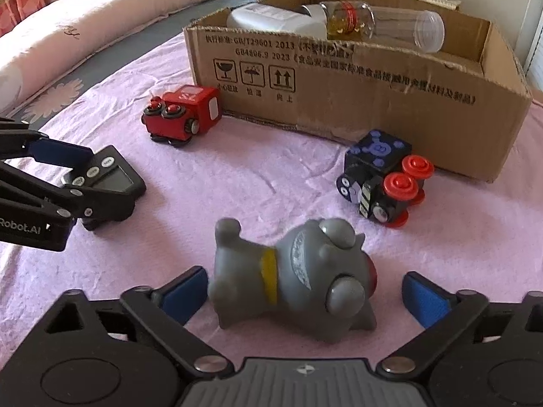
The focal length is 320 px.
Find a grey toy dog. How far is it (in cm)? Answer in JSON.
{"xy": [293, 281], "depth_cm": 11.3}
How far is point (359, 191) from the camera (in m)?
0.176
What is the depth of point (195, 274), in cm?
12.7
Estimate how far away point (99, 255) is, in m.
0.160
